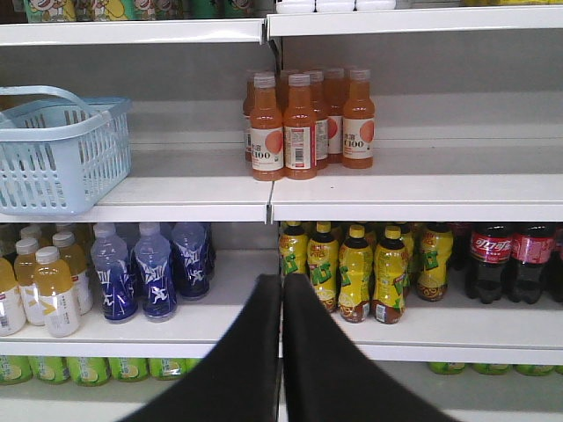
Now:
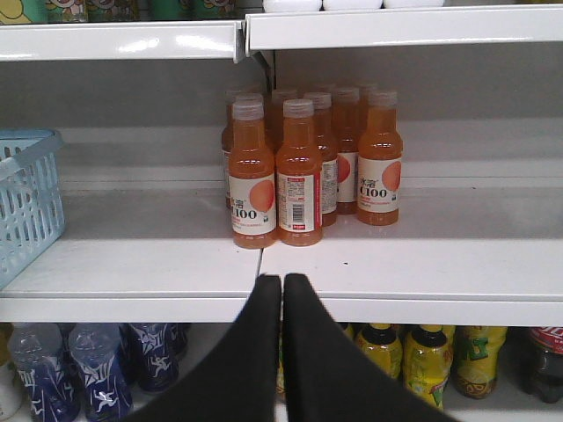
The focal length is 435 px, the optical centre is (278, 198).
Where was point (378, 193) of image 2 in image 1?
[357, 144]
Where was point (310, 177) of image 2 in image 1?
[308, 128]
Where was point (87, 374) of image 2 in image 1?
[147, 274]
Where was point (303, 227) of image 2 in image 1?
[302, 165]
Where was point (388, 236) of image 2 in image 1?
[364, 174]
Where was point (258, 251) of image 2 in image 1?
[270, 182]
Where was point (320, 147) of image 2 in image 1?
[315, 110]
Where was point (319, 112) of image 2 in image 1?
[314, 84]
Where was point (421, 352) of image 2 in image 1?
[386, 254]
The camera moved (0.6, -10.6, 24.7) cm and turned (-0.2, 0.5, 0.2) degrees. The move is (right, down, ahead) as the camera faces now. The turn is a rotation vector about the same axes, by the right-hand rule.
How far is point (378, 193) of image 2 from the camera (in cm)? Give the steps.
Match in image 1: (357, 144)
Lens distortion: small
Corrected for the turn = (357, 144) rotated by (0.2, -0.5, -0.2) degrees = (353, 142)
Shift in y = 142 - 193 = -51 px
Pixels from centre = 142 - 198 = -56 px
Depth = (focal length · move down - pixels from centre · move ahead) / shift = (435 · (-10.6) - (-56) · 24.7) / (-51) = (-4611 - (-1383.2)) / (-51) = -3227.8 / (-51) = 63.3 cm
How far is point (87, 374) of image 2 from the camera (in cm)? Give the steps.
Match in image 1: (147, 274)
Lens distortion: small
Corrected for the turn = (147, 274) rotated by (0.2, -0.5, -0.2) degrees = (143, 273)
Shift in y = 273 - 374 = -101 px
Pixels from centre = 273 - 198 = 75 px
Depth = (focal length · move down - pixels from centre · move ahead) / shift = (435 · (-10.6) - 75 · 24.7) / (-101) = (-4611 - 1852.5) / (-101) = -6463.5 / (-101) = 64.0 cm
